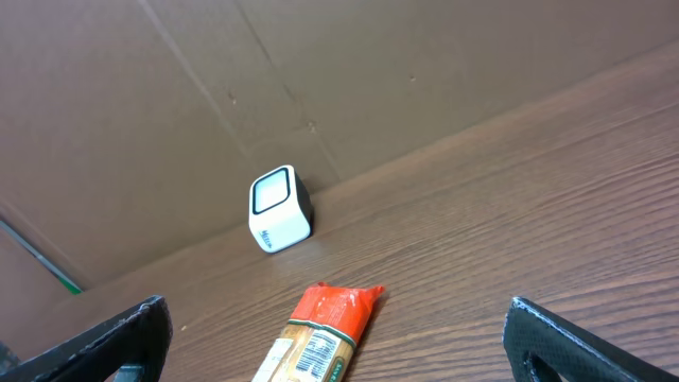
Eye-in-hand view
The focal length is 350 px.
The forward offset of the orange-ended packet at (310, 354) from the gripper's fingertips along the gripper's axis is 14 centimeters.
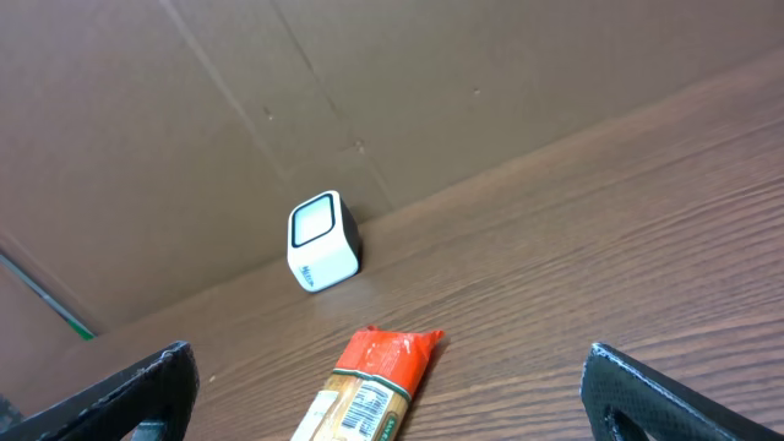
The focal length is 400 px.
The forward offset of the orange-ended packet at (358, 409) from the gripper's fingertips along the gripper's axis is 14 centimeters.
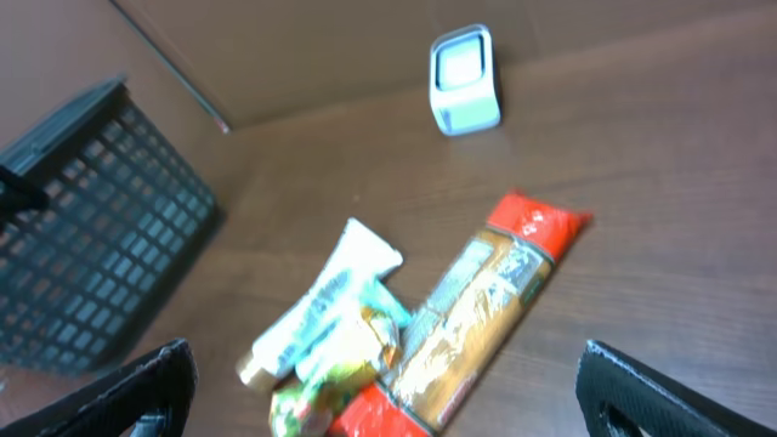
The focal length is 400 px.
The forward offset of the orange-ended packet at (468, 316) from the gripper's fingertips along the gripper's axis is 21 centimeters.
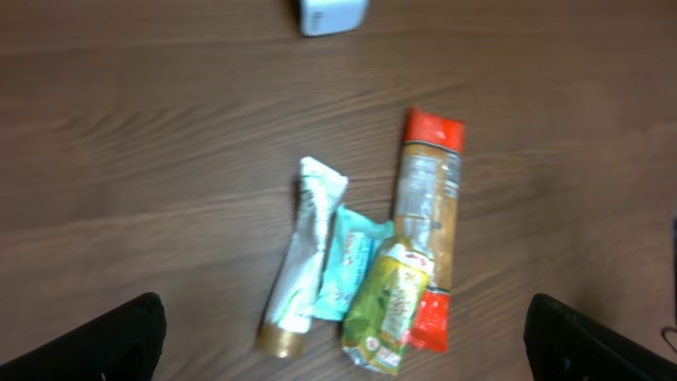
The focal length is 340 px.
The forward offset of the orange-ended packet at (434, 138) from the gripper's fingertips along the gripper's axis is 37 centimeters.
